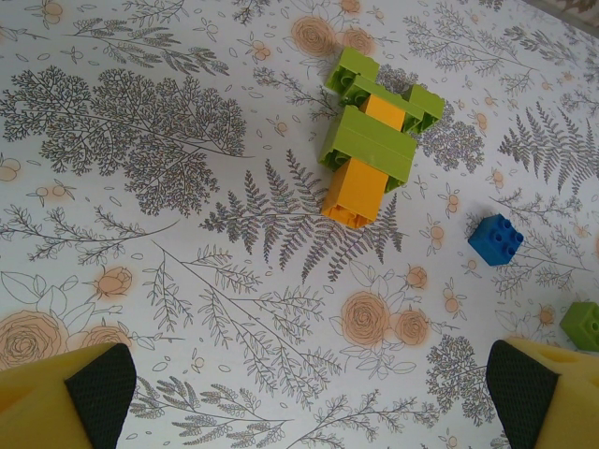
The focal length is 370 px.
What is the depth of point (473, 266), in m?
0.315
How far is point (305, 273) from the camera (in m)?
0.267
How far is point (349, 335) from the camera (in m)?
0.267
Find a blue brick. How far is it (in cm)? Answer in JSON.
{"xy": [496, 240], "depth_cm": 30.5}
